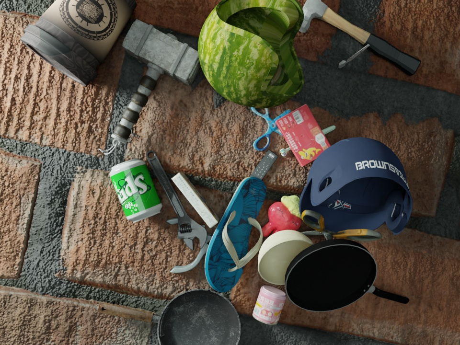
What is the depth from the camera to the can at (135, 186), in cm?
105.0
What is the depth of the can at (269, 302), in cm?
108.6
